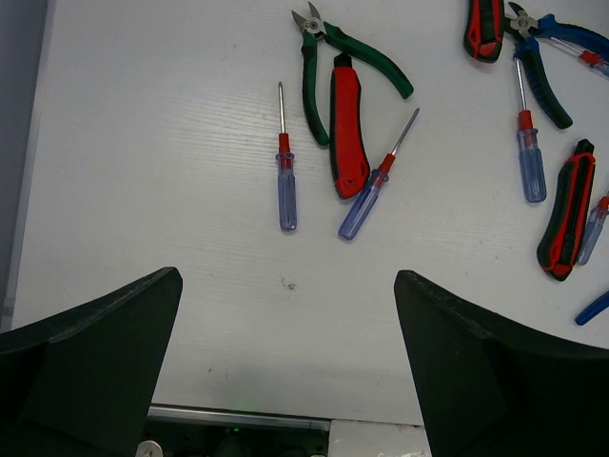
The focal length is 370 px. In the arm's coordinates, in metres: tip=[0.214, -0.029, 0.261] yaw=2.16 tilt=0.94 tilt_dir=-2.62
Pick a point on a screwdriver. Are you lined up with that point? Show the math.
Screwdriver: pixel (364, 202)
Going straight down, the gripper lands at: (275, 262)
Gap right in the picture ≈ 0.093 m
Gap up in the picture ≈ 0.063 m
Picture right, in the arm's axes = (cos(yaw), sin(yaw)) = (cos(2.16), sin(2.16)) = (-0.556, 0.831)
Picture up, in the arm's axes = (-sin(yaw), cos(yaw)) = (-0.831, -0.556)
Move = gap right × picture right + gap up × picture up = 0.093 × (-0.556, 0.831) + 0.063 × (-0.831, -0.556) = (-0.104, 0.042) m
Goal = tip + move = (0.214, -0.029) + (-0.104, 0.042) = (0.110, 0.013) m
Distance to move = √((-0.104)² + 0.042²) = 0.112 m
Lined up (within 0.02 m)? 0.112 ≥ 0.02, so no
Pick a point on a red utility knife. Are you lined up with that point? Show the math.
Red utility knife: pixel (347, 154)
Going straight down, the gripper lands at: (275, 262)
Gap right in the picture ≈ 0.073 m
Gap up in the picture ≈ 0.111 m
Picture right, in the arm's axes = (cos(yaw), sin(yaw)) = (cos(2.16), sin(2.16)) = (-0.556, 0.831)
Picture up, in the arm's axes = (-sin(yaw), cos(yaw)) = (-0.831, -0.556)
Move = gap right × picture right + gap up × picture up = 0.073 × (-0.556, 0.831) + 0.111 × (-0.831, -0.556) = (-0.133, -0.001) m
Goal = tip + move = (0.214, -0.029) + (-0.133, -0.001) = (0.081, -0.030) m
Distance to move = √((-0.133)² + (-0.001)²) = 0.133 m
Lined up (within 0.02 m)? 0.133 ≥ 0.02, so no
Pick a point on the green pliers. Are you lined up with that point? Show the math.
Green pliers: pixel (316, 29)
Going straight down, the gripper lands at: (275, 262)
Gap right in the picture ≈ 0.042 m
Gap up in the picture ≈ 0.248 m
Picture right, in the arm's axes = (cos(yaw), sin(yaw)) = (cos(2.16), sin(2.16)) = (-0.556, 0.831)
Picture up, in the arm's axes = (-sin(yaw), cos(yaw)) = (-0.831, -0.556)
Move = gap right × picture right + gap up × picture up = 0.042 × (-0.556, 0.831) + 0.248 × (-0.831, -0.556) = (-0.229, -0.103) m
Goal = tip + move = (0.214, -0.029) + (-0.229, -0.103) = (-0.015, -0.132) m
Distance to move = √((-0.229)² + (-0.103)²) = 0.251 m
Lined up (within 0.02 m)? 0.251 ≥ 0.02, so no
